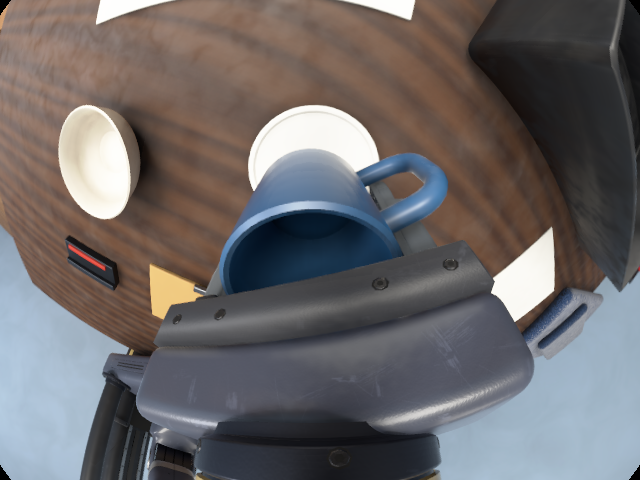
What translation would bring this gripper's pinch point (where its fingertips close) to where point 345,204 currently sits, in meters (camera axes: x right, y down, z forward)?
(0.011, 0.008, -0.081)

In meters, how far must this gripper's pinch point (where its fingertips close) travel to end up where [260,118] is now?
0.114

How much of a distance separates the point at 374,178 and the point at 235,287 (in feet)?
0.310

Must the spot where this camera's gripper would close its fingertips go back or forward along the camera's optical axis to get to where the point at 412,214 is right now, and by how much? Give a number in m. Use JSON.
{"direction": "back", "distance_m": 0.068}

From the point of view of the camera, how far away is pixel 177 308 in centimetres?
7.7

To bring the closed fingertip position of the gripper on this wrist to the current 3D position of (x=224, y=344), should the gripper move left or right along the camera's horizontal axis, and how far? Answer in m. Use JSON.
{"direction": "left", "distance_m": 0.025}

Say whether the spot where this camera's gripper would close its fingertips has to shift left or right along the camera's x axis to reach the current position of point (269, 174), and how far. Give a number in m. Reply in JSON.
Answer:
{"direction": "left", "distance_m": 0.022}

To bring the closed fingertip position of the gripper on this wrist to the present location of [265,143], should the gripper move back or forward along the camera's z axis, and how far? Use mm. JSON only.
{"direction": "forward", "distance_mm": 47}

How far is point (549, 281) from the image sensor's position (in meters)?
0.360

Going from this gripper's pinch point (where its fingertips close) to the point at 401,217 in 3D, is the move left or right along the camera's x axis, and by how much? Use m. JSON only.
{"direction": "right", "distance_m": 0.035}

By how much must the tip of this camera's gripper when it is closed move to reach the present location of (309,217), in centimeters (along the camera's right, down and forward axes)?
(-0.4, 0.3, 1.1)

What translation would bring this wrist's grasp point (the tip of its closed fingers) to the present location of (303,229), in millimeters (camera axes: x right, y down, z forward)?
(-9, 11, 16)

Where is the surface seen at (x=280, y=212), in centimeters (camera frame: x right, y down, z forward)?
(-1.2, -0.9, 7.2)

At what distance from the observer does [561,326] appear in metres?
0.415

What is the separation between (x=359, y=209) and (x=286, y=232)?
104 mm

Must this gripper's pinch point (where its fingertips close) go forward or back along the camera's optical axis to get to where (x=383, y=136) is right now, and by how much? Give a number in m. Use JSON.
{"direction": "forward", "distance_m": 0.052}

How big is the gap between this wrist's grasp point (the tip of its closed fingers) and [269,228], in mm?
33

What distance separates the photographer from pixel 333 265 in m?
0.149

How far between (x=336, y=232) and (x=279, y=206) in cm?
10.5

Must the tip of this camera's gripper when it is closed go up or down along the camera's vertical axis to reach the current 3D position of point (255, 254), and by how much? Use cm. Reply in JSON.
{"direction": "down", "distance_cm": 2.7}
